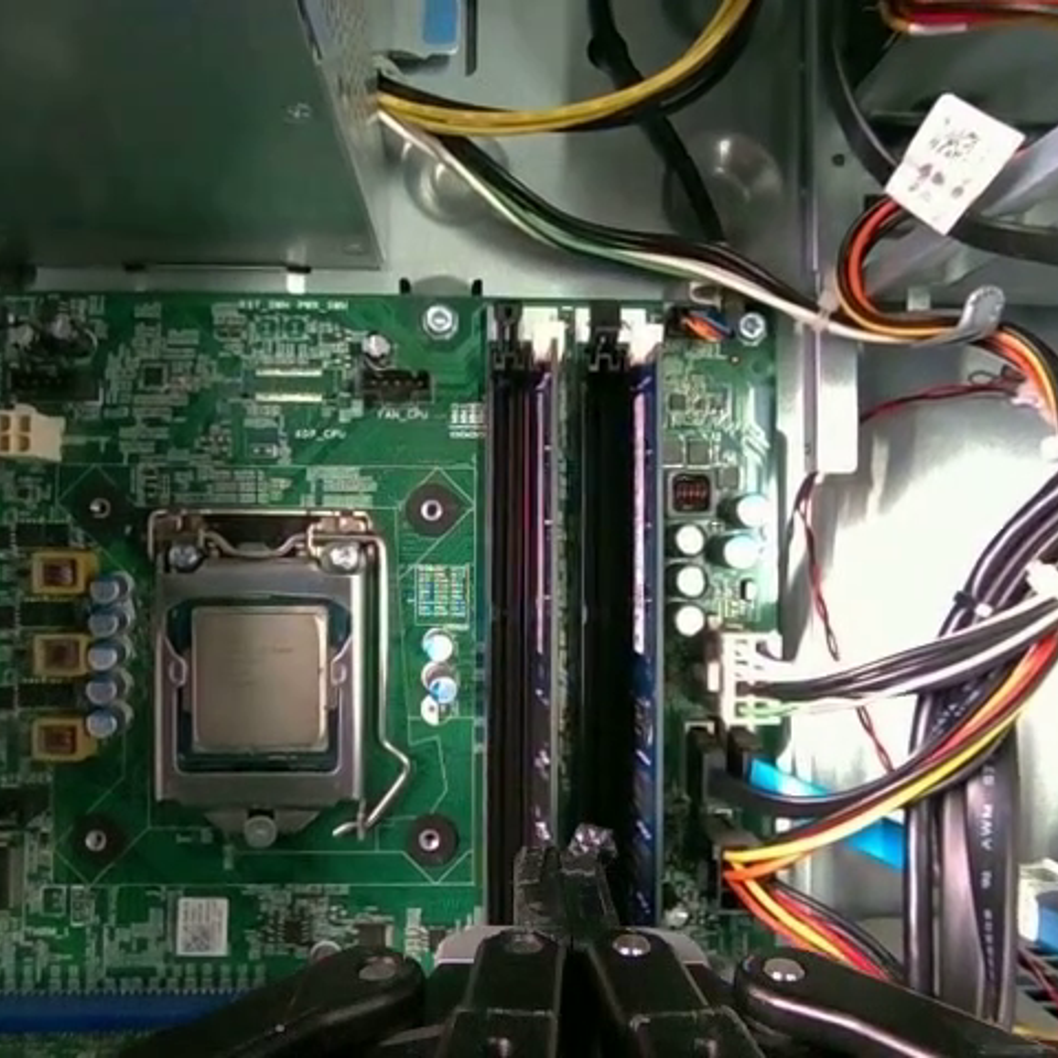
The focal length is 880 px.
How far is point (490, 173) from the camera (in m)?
0.192
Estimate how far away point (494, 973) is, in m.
0.096
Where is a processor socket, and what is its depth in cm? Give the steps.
Pixel: (256, 655)
Edges: (258, 607), (258, 754)
Span in the image = 754 - 607 = 147 px
Physical span: about 3.3 cm
Depth = focal length * physical span / span in the image = 880 * 3.3 / 147 = 19.8 cm
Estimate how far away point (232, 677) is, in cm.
19.2
